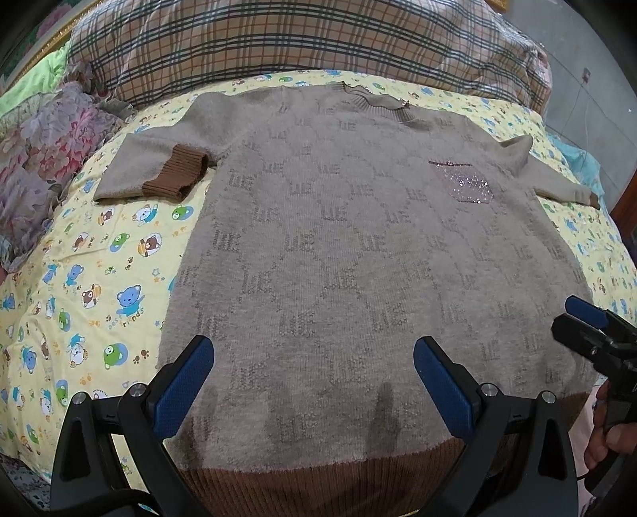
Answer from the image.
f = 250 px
Operator: Which sits further from the lens, the spot at pixel (141,344) or the spot at pixel (285,100)?
1) the spot at pixel (285,100)
2) the spot at pixel (141,344)
Robot: 1) the spot at pixel (285,100)
Operator: Depth estimate for the spot at pixel (176,247), please.
1) 0.108 m
2) 0.217 m
3) 0.054 m
4) 0.435 m
Robot: 2) 0.217 m
Operator: Depth-wise, the spot at pixel (133,132) or the spot at pixel (222,307): which comes first?
1) the spot at pixel (133,132)
2) the spot at pixel (222,307)
Robot: 2) the spot at pixel (222,307)
Operator: What's the distance from my viewpoint to the spot at pixel (354,315)?
1) 0.038 m
2) 0.174 m
3) 0.081 m
4) 0.375 m
Robot: 2) 0.174 m
